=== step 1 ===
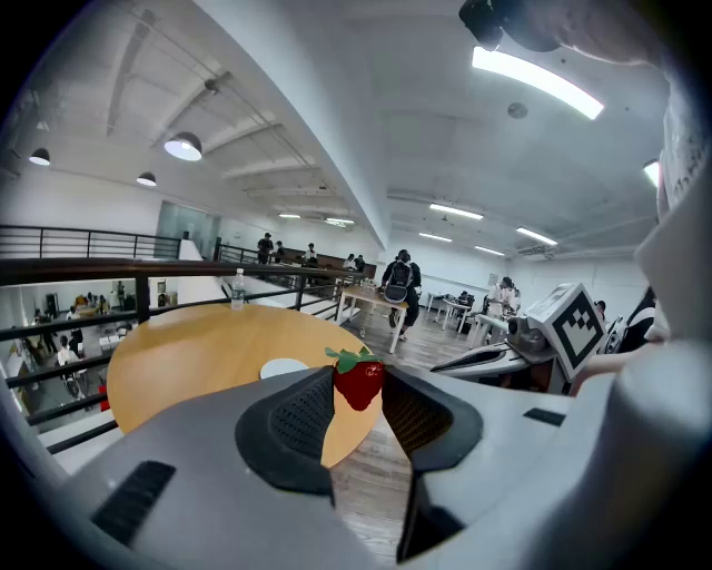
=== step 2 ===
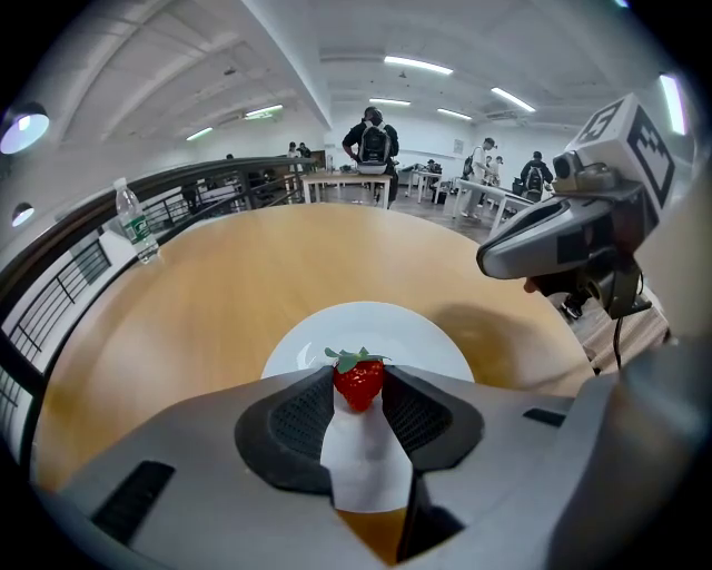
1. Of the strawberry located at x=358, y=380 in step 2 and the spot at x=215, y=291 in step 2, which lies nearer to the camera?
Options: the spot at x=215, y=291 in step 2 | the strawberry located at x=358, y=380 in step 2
the strawberry located at x=358, y=380 in step 2
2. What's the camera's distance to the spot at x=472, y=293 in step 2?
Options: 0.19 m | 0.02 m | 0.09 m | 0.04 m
0.19 m
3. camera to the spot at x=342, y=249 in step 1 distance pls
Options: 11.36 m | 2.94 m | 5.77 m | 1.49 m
5.77 m
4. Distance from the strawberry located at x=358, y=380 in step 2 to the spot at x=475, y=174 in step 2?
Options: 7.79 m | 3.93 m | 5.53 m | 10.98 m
3.93 m
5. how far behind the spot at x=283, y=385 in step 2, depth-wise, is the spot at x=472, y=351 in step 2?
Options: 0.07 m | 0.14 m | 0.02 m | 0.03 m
0.07 m
